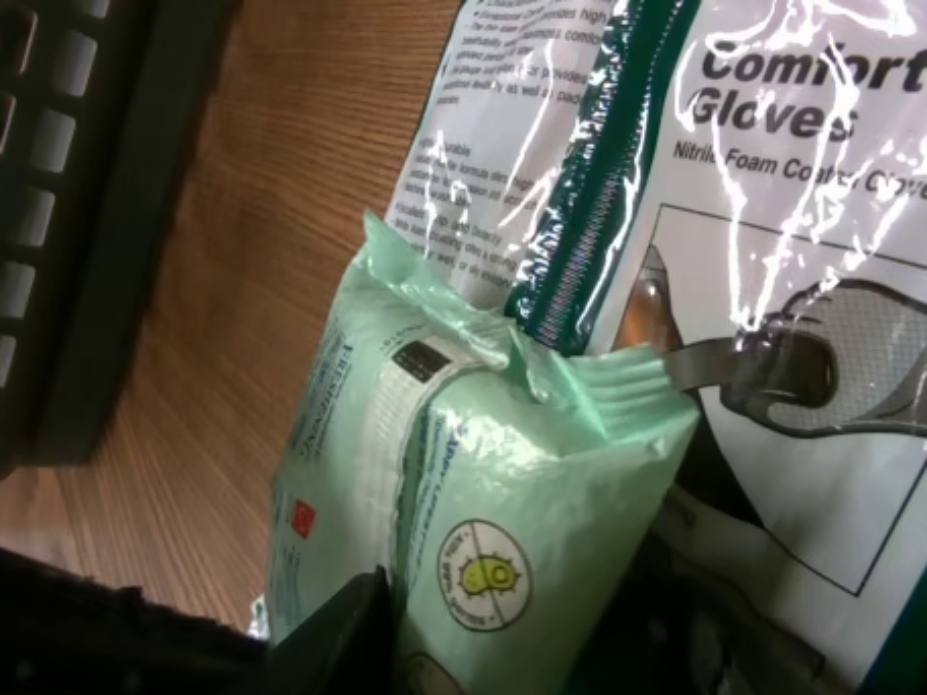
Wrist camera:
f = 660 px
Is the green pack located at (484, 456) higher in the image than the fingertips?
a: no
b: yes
b

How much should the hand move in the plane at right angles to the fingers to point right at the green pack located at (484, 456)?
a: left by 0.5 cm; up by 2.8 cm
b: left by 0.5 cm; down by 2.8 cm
a

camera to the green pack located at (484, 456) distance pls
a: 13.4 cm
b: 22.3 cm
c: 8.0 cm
c

